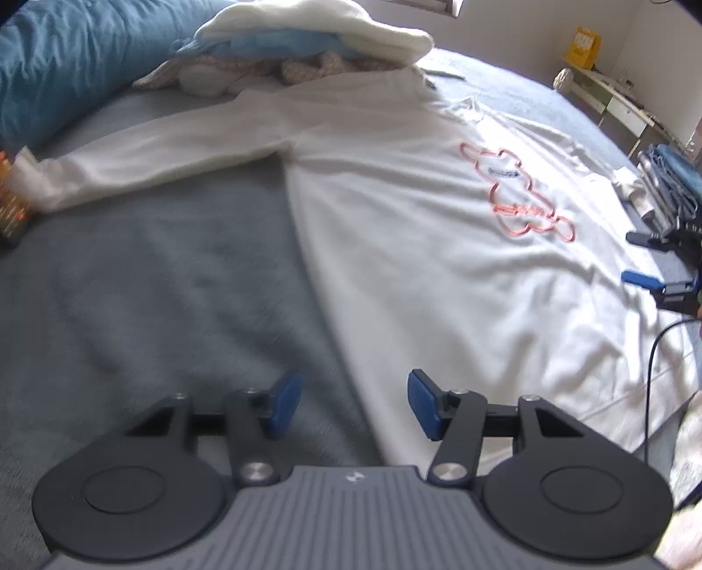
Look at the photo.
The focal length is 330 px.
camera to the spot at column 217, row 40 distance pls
The camera is 14.3 in from the spot at column 217, row 40.
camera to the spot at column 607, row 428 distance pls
The camera is 8.4 in from the spot at column 607, row 428.
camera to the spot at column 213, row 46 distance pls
The camera is 14.4 in from the spot at column 213, row 46.
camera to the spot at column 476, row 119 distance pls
The camera is 18.8 in from the spot at column 476, row 119.
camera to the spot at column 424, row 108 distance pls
The camera is 17.9 in from the spot at column 424, row 108.
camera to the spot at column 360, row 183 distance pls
The camera is 12.4 in from the spot at column 360, row 183.
